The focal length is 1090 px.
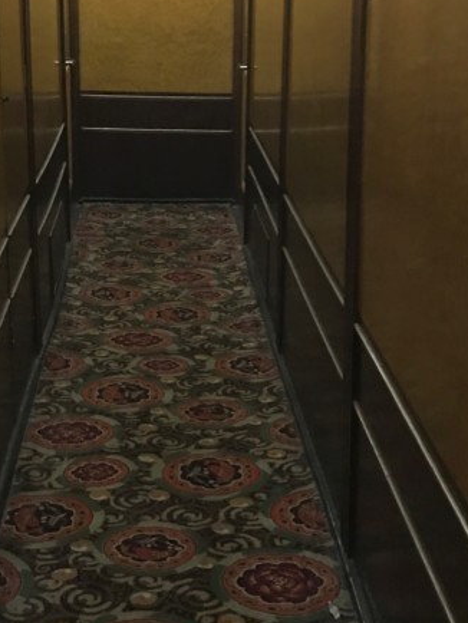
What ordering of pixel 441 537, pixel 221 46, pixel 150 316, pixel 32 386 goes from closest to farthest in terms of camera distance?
pixel 441 537 < pixel 32 386 < pixel 150 316 < pixel 221 46

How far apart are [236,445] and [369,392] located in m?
1.00

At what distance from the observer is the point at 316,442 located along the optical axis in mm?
3282

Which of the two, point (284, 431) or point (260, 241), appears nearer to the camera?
point (284, 431)

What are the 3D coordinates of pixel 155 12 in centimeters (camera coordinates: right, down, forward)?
(-44, -167, 598)

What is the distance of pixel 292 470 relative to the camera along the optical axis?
10.7 feet

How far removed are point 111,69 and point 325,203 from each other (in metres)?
3.38

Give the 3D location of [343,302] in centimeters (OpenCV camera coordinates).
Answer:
(27, -3, 270)

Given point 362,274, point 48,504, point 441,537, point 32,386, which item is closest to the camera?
point 441,537

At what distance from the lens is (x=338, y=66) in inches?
108

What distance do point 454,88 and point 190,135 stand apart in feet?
15.0

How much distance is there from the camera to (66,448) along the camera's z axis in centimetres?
338

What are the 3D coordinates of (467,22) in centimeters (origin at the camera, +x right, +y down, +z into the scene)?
(36, -44, 166)

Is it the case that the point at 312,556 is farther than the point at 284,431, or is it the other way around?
the point at 284,431

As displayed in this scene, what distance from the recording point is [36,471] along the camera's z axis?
10.6ft

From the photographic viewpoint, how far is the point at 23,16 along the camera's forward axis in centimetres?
358

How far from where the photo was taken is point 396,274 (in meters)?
2.19

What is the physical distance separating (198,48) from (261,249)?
1.75 meters

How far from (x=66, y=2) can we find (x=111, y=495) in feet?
11.0

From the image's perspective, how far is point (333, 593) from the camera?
105 inches

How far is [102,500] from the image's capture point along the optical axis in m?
3.07

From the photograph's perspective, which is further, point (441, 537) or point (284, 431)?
point (284, 431)

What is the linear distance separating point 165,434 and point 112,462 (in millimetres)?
247
